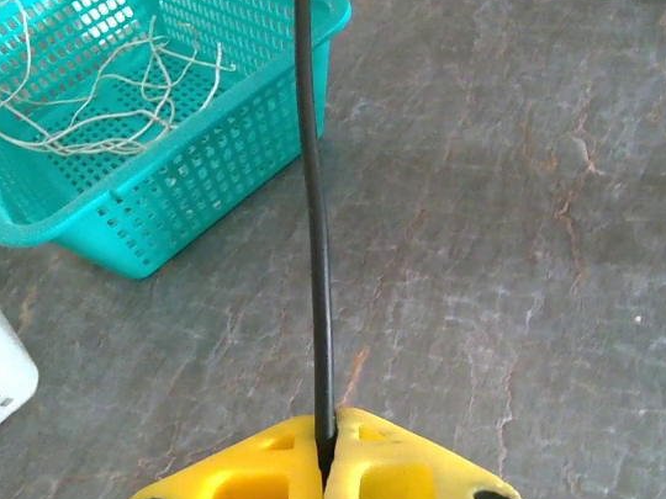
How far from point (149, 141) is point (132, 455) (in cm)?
28.4

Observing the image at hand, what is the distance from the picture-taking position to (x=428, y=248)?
0.320m

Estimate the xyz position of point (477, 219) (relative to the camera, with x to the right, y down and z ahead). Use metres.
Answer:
(0.097, -0.020, 0.325)

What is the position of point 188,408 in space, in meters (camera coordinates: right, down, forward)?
(-0.087, 0.095, 0.286)

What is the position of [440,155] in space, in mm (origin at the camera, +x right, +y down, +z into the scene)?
(81, -70, 367)

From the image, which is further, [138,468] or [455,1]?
[455,1]

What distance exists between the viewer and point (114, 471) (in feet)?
0.894

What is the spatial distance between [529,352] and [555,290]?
44mm

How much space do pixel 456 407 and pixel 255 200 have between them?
215mm

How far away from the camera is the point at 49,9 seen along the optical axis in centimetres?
48.2

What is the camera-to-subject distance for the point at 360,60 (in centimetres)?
46.1

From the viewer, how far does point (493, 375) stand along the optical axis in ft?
0.859

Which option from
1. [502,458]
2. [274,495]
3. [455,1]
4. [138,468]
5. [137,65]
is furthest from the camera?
[137,65]

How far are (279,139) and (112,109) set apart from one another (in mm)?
239

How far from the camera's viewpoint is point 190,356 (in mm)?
307

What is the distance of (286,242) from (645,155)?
0.252 meters

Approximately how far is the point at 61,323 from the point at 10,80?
0.954ft

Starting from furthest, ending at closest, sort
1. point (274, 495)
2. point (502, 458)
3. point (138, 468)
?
point (138, 468), point (502, 458), point (274, 495)

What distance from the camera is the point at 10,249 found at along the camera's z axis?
1.326 feet

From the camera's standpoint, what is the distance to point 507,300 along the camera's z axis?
28.7 centimetres

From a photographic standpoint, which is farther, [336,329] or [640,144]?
[640,144]

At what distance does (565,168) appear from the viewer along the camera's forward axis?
33.6 centimetres

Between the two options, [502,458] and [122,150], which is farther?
[122,150]
